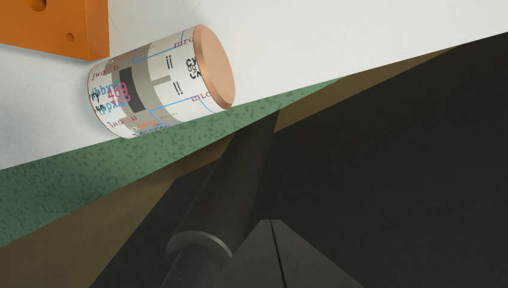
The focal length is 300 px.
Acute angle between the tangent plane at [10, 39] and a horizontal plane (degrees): 0°
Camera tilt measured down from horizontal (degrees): 65°
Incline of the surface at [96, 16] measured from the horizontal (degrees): 90°
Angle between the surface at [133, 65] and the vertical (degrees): 50°
